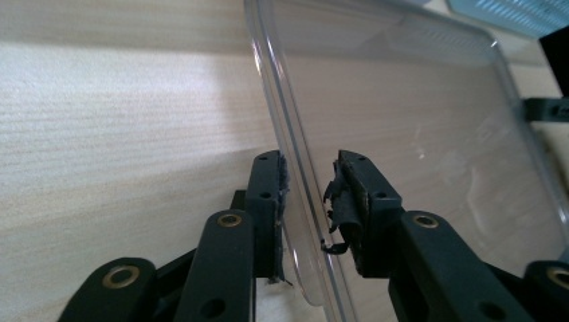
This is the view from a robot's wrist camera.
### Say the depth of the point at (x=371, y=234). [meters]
Roughly 0.074 m

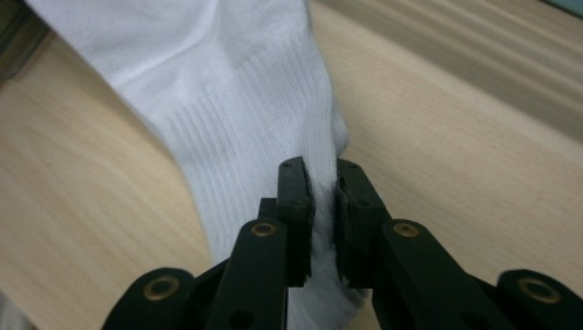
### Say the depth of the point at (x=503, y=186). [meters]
Roughly 0.117 m

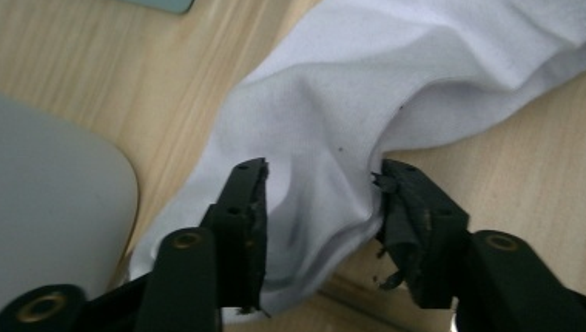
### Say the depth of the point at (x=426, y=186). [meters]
Roughly 0.082 m

